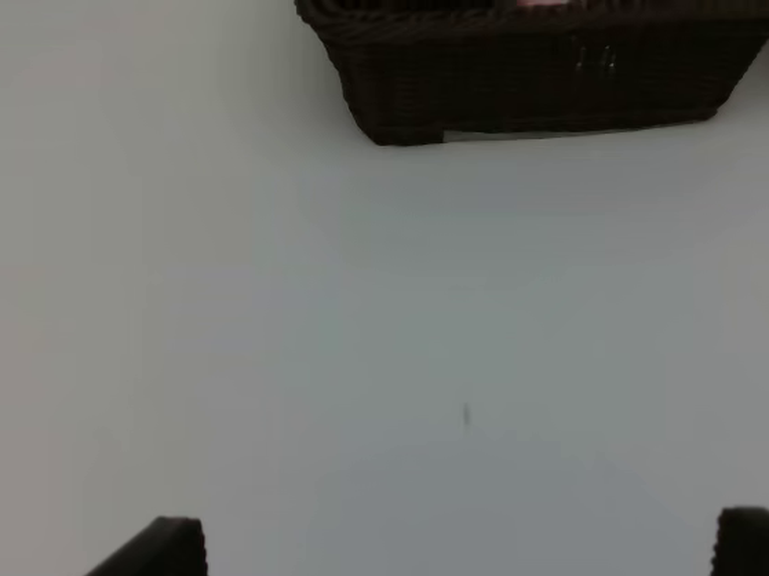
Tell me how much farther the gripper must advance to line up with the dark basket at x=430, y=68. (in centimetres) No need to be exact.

Something like 39 centimetres.

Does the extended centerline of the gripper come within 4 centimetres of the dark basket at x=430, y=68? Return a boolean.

true

